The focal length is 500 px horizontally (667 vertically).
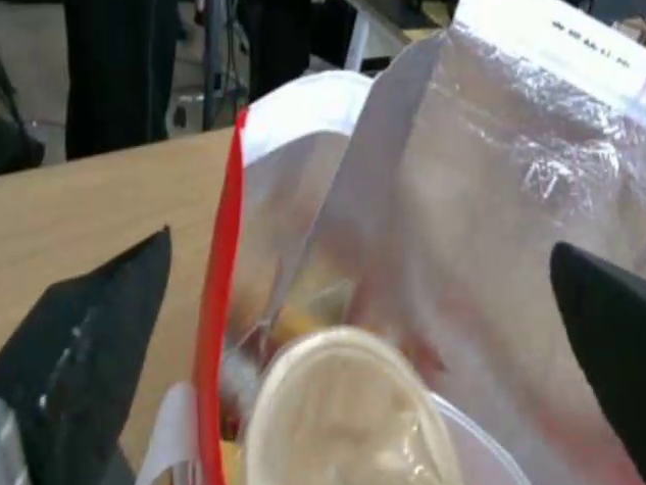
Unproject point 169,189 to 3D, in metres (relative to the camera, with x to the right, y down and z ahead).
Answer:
(-0.192, -0.050, 0.622)

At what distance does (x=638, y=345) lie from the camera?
9.9 centimetres

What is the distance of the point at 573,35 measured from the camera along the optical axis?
0.962 ft

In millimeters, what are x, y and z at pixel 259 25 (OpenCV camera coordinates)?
(-220, -560, 1729)

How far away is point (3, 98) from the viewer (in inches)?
70.84

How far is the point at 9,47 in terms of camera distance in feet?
6.898

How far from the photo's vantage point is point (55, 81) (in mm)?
2055

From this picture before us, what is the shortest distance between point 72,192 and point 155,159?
11.5 centimetres

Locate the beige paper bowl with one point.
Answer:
[353,462]

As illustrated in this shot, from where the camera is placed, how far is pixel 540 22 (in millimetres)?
296

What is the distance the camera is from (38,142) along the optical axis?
172.7 cm

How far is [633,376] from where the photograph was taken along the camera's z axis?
0.100 metres
